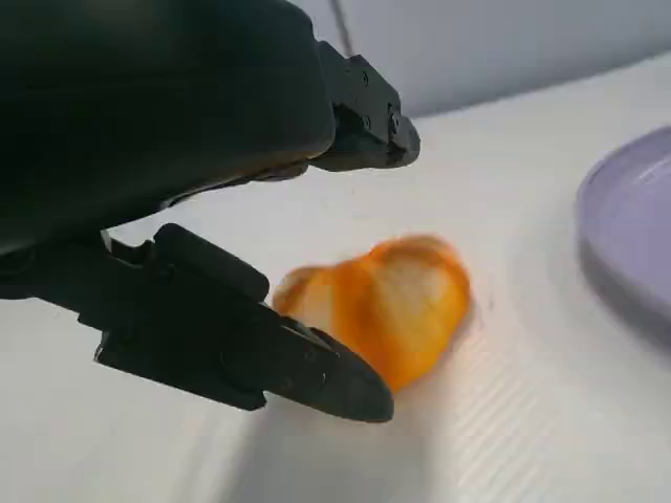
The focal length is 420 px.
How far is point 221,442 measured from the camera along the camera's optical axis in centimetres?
21.2

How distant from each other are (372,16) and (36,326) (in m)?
0.469

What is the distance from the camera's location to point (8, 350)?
36.3cm

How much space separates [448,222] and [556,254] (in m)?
0.088

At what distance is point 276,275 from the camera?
1.100 feet

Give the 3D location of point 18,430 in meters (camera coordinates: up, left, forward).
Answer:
(-0.117, 0.212, 0.268)

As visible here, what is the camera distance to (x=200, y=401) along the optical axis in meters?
0.242

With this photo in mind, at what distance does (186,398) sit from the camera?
0.247 meters

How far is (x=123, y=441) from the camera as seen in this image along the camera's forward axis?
232 mm

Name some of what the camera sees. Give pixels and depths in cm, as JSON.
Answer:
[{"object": "bread", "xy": [383, 305], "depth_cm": 19.1}]

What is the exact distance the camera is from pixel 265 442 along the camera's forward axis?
8.05 inches

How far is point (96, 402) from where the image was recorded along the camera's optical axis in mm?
268

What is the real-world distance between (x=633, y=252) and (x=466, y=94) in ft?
1.077

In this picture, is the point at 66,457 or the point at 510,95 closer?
the point at 66,457

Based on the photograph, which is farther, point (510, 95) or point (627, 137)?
point (510, 95)

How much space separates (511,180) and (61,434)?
37.7 cm

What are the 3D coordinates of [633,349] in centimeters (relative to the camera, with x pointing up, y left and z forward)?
(-4.4, -13.4, 18.7)

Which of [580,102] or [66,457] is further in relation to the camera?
[580,102]
